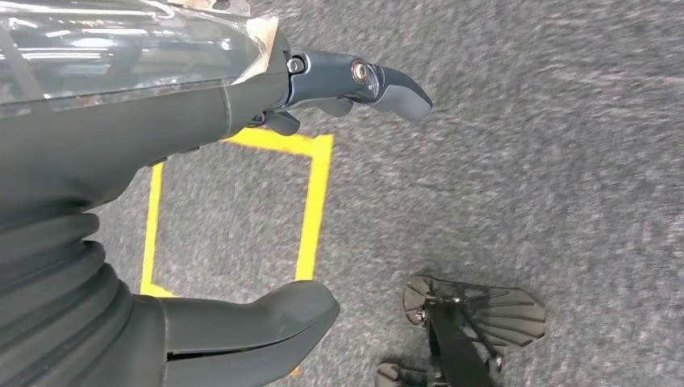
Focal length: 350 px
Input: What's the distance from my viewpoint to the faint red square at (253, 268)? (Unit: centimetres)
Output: This image doesn't seem to have a faint red square in it.
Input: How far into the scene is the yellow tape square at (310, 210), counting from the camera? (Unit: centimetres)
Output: Approximately 33.2 cm.
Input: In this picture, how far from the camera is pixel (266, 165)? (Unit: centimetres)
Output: The camera is 35.3 cm from pixel (266, 165).
